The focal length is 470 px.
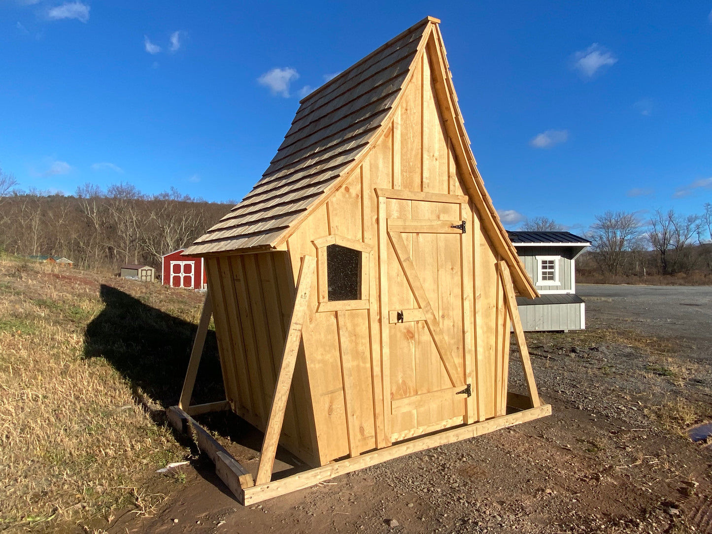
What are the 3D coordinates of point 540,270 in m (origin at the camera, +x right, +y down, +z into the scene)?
(6.48, 0.13, 16.39)

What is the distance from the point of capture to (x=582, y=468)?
495 centimetres

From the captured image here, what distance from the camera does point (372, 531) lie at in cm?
375

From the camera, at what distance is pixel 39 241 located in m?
47.8

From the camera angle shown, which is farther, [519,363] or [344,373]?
[519,363]

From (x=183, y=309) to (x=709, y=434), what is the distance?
480 inches

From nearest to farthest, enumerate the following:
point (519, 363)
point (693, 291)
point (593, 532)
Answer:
point (593, 532) → point (519, 363) → point (693, 291)

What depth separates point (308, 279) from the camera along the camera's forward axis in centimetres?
430

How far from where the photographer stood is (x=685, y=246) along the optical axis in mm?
64188

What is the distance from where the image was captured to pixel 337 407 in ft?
15.2

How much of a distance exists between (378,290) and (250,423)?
111 inches

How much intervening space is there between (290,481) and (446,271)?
9.31 ft

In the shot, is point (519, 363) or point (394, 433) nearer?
point (394, 433)

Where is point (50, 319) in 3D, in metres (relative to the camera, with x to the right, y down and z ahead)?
(-6.41, 1.10, 9.81)

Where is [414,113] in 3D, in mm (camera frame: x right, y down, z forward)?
(678, -1782, 5406)

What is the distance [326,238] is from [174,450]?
3.19 m

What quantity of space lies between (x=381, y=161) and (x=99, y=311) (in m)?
9.00

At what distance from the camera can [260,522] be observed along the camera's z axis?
3869 millimetres

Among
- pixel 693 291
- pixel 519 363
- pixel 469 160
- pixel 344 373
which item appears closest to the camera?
pixel 344 373

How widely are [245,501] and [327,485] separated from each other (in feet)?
2.84

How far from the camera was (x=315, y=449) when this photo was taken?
15.0ft

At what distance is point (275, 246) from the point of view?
4117 mm

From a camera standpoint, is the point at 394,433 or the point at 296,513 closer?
the point at 296,513
